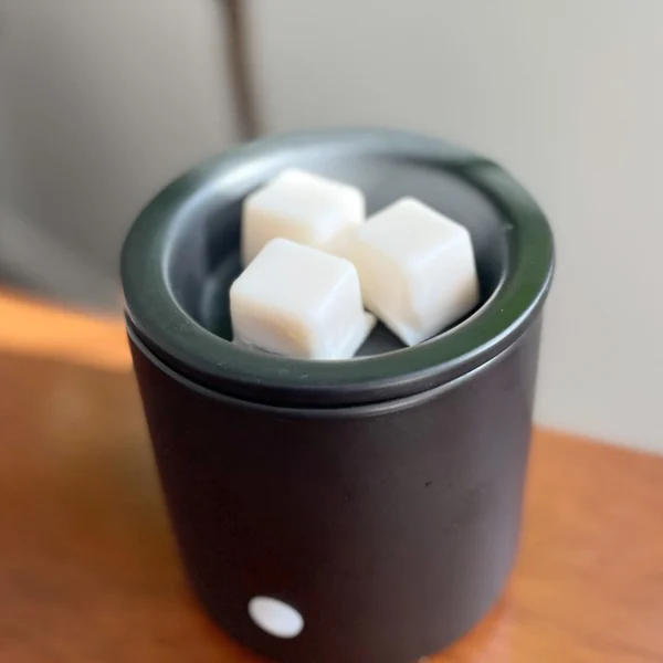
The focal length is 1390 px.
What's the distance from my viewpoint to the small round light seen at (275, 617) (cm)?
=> 33.4 centimetres.
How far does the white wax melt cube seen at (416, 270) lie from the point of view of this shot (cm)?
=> 32.5 centimetres.
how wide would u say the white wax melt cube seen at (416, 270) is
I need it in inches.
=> 1.1 inches.
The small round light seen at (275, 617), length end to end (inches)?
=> 0.6 inches.
